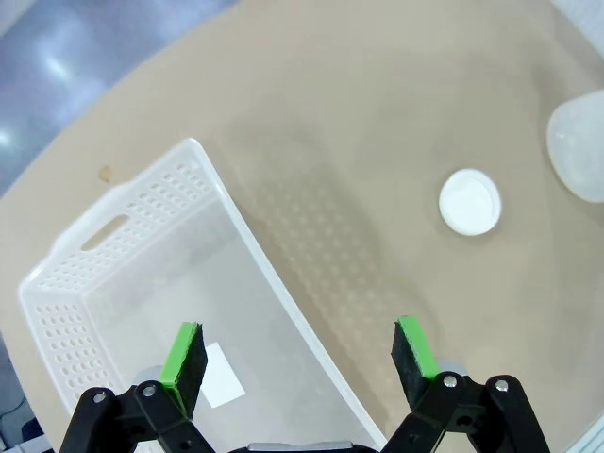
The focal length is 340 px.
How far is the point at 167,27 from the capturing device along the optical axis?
135.6 centimetres

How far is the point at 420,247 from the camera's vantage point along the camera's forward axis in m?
0.265

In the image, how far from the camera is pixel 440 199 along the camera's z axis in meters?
0.262

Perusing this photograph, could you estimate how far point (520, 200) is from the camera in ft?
0.857

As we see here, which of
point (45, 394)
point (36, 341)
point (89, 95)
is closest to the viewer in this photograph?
point (36, 341)

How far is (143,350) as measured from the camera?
0.273 metres

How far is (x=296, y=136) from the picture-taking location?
0.290 meters

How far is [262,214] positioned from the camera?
282 millimetres

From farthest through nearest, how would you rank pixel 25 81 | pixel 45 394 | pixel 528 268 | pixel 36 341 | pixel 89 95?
pixel 25 81 > pixel 89 95 > pixel 45 394 > pixel 528 268 > pixel 36 341

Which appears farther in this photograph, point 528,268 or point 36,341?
point 528,268

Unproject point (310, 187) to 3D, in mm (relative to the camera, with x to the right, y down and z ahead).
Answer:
(9, -37, 281)

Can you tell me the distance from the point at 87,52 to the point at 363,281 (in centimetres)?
196.2

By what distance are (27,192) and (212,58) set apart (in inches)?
10.68

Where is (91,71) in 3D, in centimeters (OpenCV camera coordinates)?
(-107.6, -82.9, 139.1)

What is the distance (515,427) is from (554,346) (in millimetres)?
246

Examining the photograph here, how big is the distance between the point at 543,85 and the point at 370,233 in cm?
25.6

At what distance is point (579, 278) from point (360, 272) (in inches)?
8.52

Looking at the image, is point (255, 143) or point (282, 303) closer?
point (282, 303)

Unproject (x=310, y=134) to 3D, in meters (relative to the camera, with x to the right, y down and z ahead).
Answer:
(0.008, -0.085, 0.289)

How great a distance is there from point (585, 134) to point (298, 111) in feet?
0.998

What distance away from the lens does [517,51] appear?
28.3 centimetres

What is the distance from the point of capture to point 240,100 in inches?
11.85

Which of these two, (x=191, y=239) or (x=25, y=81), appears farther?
(x=25, y=81)
